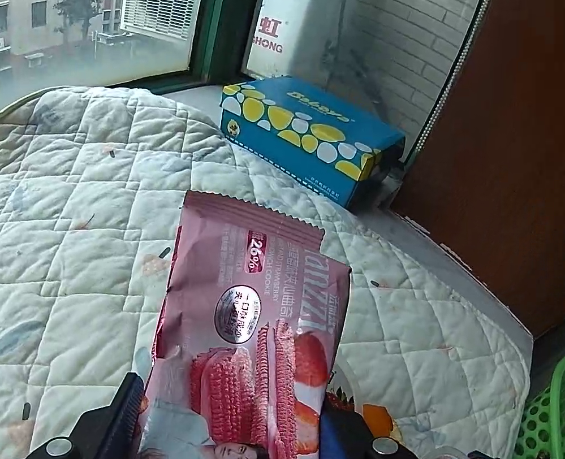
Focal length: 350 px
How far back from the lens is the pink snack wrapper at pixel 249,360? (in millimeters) The pink snack wrapper at pixel 249,360 is at a depth of 100 mm.
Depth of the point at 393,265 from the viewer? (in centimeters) The distance between the lens and the point at 393,265 is 38.2 cm.
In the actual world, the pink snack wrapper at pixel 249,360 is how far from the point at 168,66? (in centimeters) A straight line from the pink snack wrapper at pixel 249,360 to the point at 168,66 would be 68.0 cm long.
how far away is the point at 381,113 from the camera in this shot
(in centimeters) Looking through the camera, the point at 381,113 is about 108.4 cm away.
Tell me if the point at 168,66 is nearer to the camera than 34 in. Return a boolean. True
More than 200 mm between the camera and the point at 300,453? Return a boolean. False
